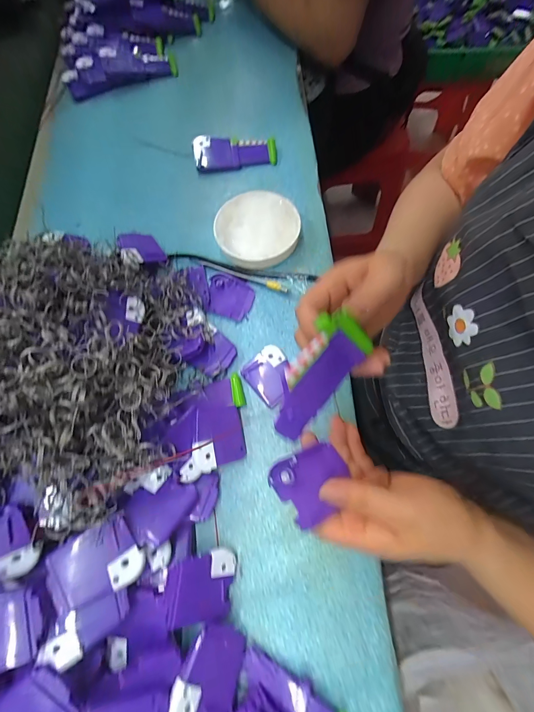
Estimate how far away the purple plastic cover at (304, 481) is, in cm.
24.3
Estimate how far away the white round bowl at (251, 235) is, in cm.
40.3
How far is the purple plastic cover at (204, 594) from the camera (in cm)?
27.1
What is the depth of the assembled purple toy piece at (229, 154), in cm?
45.9
